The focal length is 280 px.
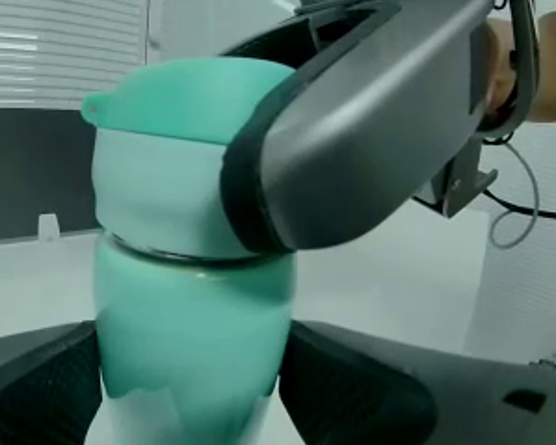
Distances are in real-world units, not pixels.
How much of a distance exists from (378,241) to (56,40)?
31.96 inches

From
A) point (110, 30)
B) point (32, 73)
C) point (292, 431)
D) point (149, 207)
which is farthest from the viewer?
point (110, 30)

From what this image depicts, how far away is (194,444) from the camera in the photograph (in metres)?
0.08

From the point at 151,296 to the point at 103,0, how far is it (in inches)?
25.59

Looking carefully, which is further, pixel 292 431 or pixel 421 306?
pixel 421 306

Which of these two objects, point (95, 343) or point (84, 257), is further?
point (84, 257)

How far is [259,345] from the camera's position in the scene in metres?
0.07

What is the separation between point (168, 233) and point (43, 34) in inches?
23.11

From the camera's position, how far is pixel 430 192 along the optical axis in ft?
0.43

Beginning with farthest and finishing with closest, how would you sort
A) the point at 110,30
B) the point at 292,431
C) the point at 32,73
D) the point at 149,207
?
the point at 110,30 > the point at 32,73 > the point at 292,431 > the point at 149,207

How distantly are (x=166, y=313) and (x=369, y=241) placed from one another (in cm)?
66.3

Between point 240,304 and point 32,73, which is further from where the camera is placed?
point 32,73

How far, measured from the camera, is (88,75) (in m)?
0.42

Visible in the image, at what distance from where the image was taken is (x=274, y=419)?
0.705 ft

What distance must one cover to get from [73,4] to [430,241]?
0.85 metres

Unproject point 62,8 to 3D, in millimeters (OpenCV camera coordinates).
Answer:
(-384, -411, 333)

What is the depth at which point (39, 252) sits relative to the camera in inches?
14.60

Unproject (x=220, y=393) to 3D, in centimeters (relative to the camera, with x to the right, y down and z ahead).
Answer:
(-1.3, 4.7, 7.1)

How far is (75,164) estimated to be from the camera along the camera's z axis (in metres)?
0.42

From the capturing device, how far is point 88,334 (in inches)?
2.71

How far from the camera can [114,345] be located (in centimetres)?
6.6

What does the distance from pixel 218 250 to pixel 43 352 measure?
0.05 m

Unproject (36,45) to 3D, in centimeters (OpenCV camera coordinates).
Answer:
(-42.1, -32.4, 32.1)
